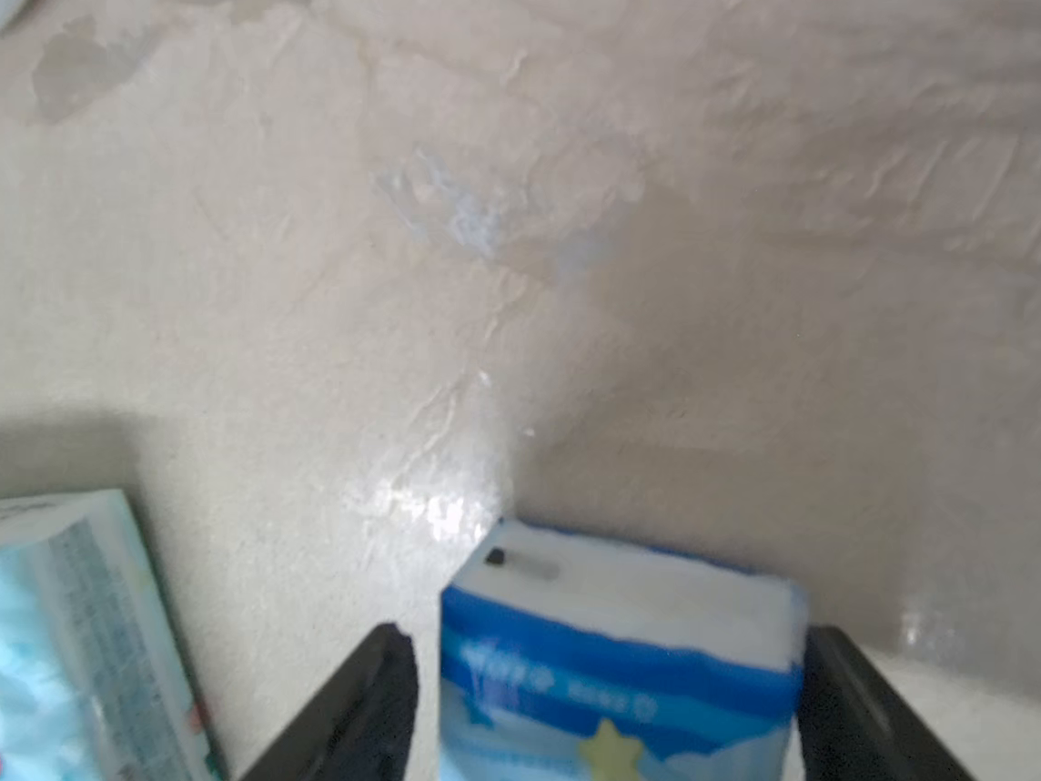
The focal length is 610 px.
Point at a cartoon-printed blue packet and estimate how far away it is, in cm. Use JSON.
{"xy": [619, 658], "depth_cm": 8.5}
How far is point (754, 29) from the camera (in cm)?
9.1
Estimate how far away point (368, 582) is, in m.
0.12
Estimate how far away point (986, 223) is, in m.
0.09
